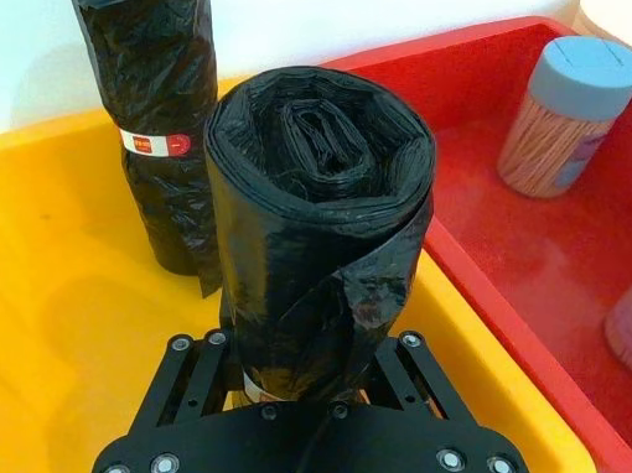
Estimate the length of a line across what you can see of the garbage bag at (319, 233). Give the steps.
True size ≈ 4.3 cm
Edge pixels: (218, 233), (424, 233)
Apparent size = 424 - 218 = 206 px
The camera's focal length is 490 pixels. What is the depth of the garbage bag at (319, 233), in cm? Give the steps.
Distance = focal length * true size / apparent size = 490 * 4.3 / 206 = 10.2 cm
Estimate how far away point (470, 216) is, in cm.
30.1
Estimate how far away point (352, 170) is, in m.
0.101
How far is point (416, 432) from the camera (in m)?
0.108
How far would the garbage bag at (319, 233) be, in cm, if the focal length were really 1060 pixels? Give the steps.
Distance = focal length * true size / apparent size = 1060 * 4.3 / 206 = 22.1 cm
